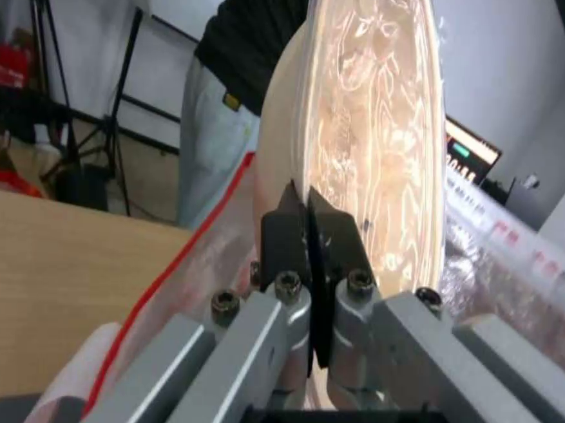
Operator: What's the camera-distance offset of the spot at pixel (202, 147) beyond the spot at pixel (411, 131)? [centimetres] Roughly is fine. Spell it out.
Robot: Seventy-eight centimetres
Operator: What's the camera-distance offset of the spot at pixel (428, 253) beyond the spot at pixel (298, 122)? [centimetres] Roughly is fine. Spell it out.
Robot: Seven centimetres
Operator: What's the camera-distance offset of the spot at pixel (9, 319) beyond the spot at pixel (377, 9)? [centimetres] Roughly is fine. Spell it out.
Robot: Fourteen centimetres
